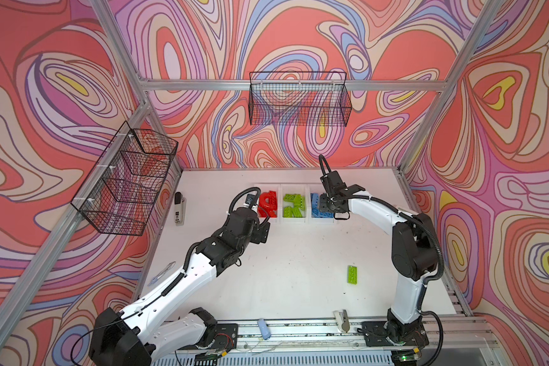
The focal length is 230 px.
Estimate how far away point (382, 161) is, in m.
1.279
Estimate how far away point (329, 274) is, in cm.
89.5
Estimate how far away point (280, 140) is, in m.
1.160
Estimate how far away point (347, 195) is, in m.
0.686
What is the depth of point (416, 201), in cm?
117.3
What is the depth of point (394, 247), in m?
0.542
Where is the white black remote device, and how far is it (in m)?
(180, 202), 1.040 m
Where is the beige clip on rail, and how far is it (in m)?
(343, 324), 0.752 m
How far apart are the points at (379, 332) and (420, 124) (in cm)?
89.9
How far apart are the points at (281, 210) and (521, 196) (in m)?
0.749
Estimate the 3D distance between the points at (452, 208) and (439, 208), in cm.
8.3
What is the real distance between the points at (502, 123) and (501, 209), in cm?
26.1
